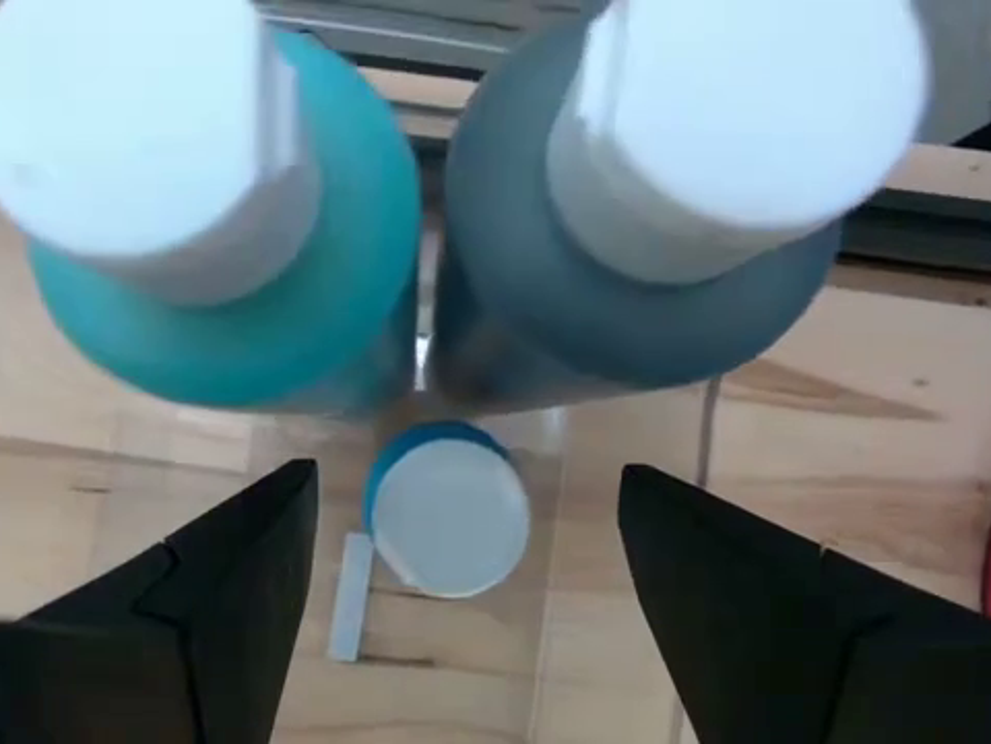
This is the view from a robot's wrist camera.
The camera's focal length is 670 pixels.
> If this photo were printed on thin paper and viewed from the back against a light, which side would the light blue bottle seen at <232, 251> be on, left or right?
[a] right
[b] left
[a] right
> Suppose someone at the camera is told the light blue bottle seen at <232, 251> is rightward of the grey bottle seen at <655, 251>. Were they told the truth?
[a] no
[b] yes
[a] no
> Trimming the image upward from its lower edge, which of the small blue white-capped bottle seen at <446, 509> or the light blue bottle seen at <232, 251> is the last to be trimmed off?
[a] the light blue bottle
[b] the small blue white-capped bottle
[a] the light blue bottle
> Is the x-value of the small blue white-capped bottle seen at <446, 509> larger than that of the grey bottle seen at <655, 251> in the image?
[a] no
[b] yes
[a] no
> When rendering a z-buffer whose values increase with distance from the camera, which has the larger value, the small blue white-capped bottle seen at <446, 509> or the grey bottle seen at <655, 251>?
[a] the grey bottle
[b] the small blue white-capped bottle
[b] the small blue white-capped bottle
> Measuring in pixels up from the bottom edge of the photo, is the small blue white-capped bottle seen at <446, 509> at a greater height than the light blue bottle seen at <232, 251>?
[a] no
[b] yes
[a] no
